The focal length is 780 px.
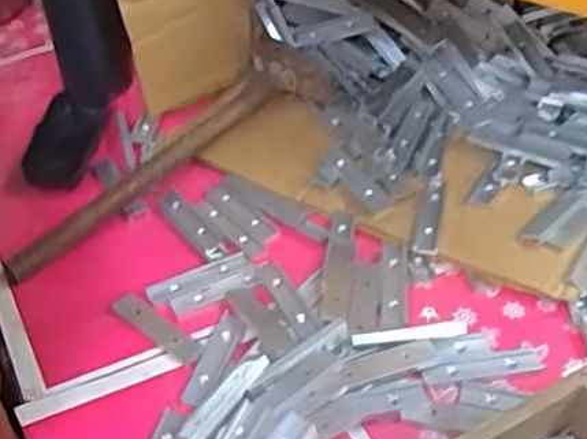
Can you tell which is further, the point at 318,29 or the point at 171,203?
the point at 318,29

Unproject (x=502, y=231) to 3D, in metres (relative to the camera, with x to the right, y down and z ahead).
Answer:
(0.156, 0.010, 0.589)

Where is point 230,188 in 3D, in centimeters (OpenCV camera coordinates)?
(-5.2, -2.5, 64.6)

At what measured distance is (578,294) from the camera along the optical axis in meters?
0.55

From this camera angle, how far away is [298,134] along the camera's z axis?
71.0cm

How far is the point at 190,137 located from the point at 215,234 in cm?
8.7

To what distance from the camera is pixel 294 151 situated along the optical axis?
0.71m

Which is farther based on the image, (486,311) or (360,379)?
(486,311)

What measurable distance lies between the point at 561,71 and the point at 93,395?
46.1 cm

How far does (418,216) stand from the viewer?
23.86 inches

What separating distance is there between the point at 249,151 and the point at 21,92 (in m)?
0.25

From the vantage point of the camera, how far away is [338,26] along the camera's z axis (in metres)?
0.73

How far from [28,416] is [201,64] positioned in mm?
350

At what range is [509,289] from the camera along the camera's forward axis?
55.8cm

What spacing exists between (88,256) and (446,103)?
13.18 inches

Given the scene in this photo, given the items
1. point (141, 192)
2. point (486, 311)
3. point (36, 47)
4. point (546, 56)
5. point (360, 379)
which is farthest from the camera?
point (36, 47)

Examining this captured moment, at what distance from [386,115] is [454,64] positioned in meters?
0.09

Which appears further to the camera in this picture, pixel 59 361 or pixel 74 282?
pixel 74 282

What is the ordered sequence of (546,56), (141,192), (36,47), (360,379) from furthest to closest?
(36,47)
(546,56)
(141,192)
(360,379)

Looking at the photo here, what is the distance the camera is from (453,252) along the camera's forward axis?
1.904 ft

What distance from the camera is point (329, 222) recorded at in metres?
0.61

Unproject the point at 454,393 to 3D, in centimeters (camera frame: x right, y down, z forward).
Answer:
(10.2, 11.0, 49.1)

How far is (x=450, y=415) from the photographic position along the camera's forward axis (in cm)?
48.0
